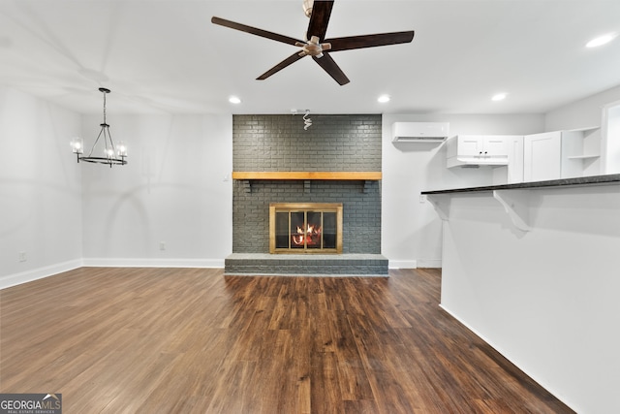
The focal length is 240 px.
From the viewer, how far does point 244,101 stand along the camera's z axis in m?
3.66

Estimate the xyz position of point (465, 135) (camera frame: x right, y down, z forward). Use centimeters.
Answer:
(255, -117, 396)

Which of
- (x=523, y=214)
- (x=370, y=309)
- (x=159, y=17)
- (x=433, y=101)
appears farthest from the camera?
(x=433, y=101)

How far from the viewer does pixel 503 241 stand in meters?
1.81

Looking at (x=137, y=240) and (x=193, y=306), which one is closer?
(x=193, y=306)

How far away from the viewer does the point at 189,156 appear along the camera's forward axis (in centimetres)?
424

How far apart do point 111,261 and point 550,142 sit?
24.1ft

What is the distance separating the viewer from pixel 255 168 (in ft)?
13.9

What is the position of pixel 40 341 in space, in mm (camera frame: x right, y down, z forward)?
(-2130, 1063, 1910)

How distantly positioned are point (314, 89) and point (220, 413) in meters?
3.35

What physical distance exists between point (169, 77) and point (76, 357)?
2898mm

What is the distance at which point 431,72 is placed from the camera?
2.80 m

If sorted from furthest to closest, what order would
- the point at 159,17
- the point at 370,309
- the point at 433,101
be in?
the point at 433,101, the point at 370,309, the point at 159,17

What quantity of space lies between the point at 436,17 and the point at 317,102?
6.47ft

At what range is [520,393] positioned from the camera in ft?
4.62

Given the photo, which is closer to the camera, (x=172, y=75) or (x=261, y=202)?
(x=172, y=75)

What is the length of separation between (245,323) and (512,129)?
16.9 ft

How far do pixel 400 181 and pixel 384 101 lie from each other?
54.0 inches

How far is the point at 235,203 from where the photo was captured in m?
4.25

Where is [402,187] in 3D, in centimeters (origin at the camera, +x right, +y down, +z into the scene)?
(162, -34, 423)

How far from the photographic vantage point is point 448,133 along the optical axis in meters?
3.99

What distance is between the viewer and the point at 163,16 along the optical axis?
6.41ft

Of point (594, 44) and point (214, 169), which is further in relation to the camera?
point (214, 169)
